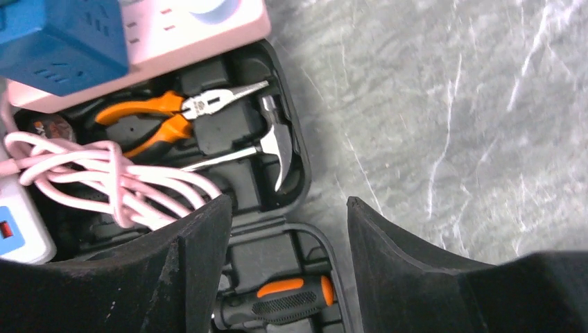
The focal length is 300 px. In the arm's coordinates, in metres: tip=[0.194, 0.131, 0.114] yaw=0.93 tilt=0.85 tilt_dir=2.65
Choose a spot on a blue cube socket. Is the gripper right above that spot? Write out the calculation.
Blue cube socket: pixel (62, 35)
Where the gripper would land: (311, 186)
Error right in the image ≈ -0.121 m
Error up in the image ≈ 0.088 m
Image right, in the arm's axes = (cos(yaw), sin(yaw)) = (cos(0.93), sin(0.93)) = (0.598, 0.802)
Image up, in the arm's axes = (-sin(yaw), cos(yaw)) = (-0.802, 0.598)
Move = error right * image right + error up * image up = -0.121 * (0.598, 0.802) + 0.088 * (-0.802, 0.598) = (-0.143, -0.044) m
New position = tip + move = (0.194, 0.131) + (-0.143, -0.044) = (0.051, 0.087) m
Length of the move = sqrt((-0.143)^2 + (-0.044)^2) = 0.150 m
Lined up (within 0.02 m)? 0.150 >= 0.02, so no
